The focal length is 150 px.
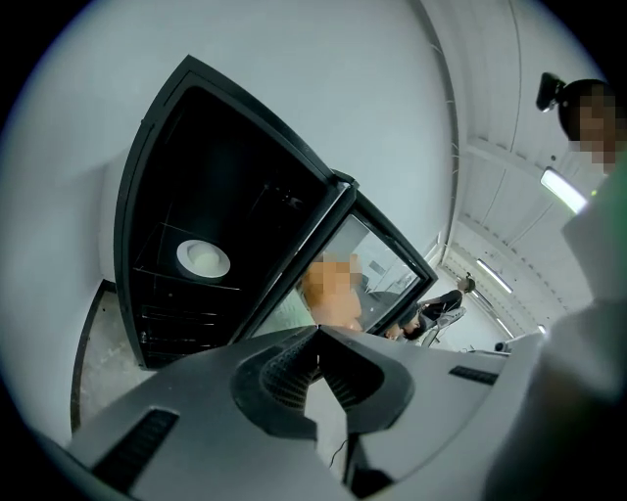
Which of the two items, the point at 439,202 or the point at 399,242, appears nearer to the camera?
the point at 399,242

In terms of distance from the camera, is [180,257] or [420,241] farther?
[420,241]

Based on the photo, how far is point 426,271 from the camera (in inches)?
14.28

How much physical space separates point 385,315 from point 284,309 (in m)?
0.387

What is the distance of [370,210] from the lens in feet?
0.972

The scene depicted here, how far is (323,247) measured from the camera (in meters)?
0.328

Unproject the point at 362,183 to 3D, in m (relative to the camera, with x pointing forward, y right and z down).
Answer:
(1.022, 0.361, -0.518)

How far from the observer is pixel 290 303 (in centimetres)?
60.8

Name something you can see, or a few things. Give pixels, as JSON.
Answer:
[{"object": "wire shelf", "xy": [187, 277]}]

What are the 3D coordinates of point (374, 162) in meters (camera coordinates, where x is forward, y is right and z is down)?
(0.963, 0.447, -0.670)

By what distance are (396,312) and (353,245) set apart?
0.269m

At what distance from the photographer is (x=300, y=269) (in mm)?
326

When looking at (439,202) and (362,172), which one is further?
(439,202)

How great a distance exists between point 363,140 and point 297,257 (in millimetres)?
973

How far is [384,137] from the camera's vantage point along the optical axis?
862 mm

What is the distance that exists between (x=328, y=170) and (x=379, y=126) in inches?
38.03

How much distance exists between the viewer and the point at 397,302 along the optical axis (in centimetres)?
41.6

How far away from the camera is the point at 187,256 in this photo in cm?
30.7
